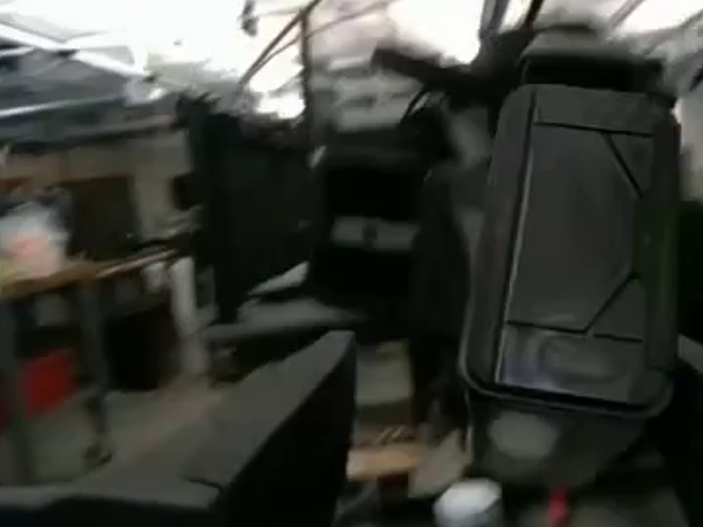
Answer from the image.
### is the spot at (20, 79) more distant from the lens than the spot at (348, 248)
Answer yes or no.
yes

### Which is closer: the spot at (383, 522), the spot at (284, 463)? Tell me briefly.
Looks like the spot at (284, 463).

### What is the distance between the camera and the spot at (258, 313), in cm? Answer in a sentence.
I'd say 123.3 cm.

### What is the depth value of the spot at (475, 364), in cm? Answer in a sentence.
I'd say 8.7 cm.

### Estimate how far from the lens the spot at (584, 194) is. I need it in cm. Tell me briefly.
About 8.9 cm.

